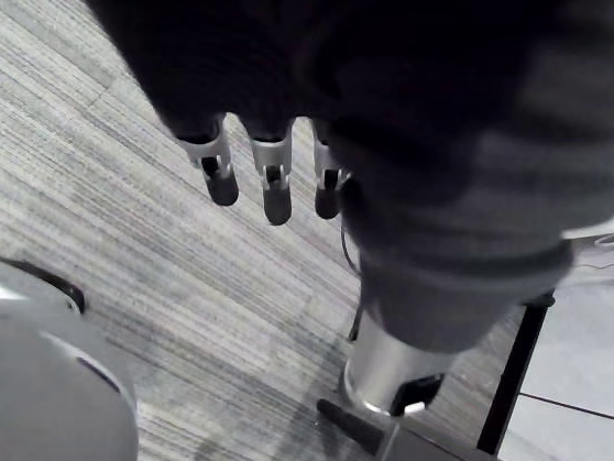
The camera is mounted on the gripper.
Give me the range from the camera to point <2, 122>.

19.6 inches

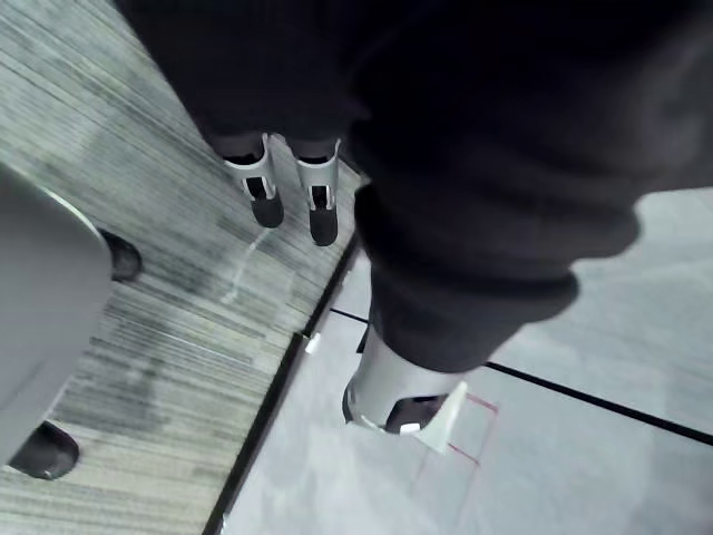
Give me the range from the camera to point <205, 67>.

2.9 inches

